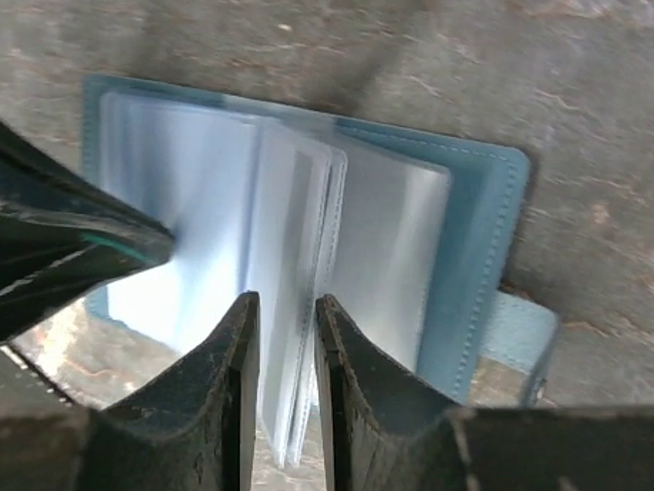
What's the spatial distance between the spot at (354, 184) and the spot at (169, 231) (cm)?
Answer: Approximately 7.4 centimeters
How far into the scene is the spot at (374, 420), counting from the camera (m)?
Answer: Approximately 0.071 meters
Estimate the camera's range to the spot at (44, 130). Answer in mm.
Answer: Approximately 227 millimeters
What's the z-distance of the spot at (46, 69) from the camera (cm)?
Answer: Approximately 21.9 centimeters
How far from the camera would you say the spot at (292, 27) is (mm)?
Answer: Approximately 178 millimeters
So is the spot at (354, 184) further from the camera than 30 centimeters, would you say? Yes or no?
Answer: No
